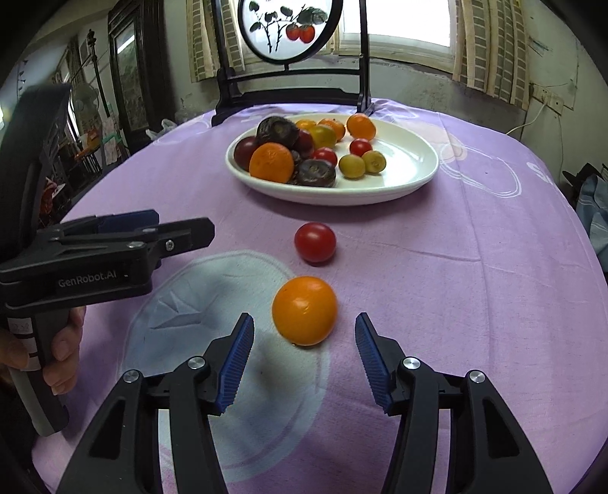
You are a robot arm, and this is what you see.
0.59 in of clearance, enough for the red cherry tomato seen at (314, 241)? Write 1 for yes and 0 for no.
0
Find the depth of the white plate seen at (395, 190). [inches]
6.8 in, roughly.
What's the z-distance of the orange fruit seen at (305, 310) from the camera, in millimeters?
About 119 mm from the camera.
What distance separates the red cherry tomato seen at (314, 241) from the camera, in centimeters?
It's roughly 15.9 cm from the lens.
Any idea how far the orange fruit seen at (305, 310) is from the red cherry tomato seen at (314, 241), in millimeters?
They're about 56 mm apart.
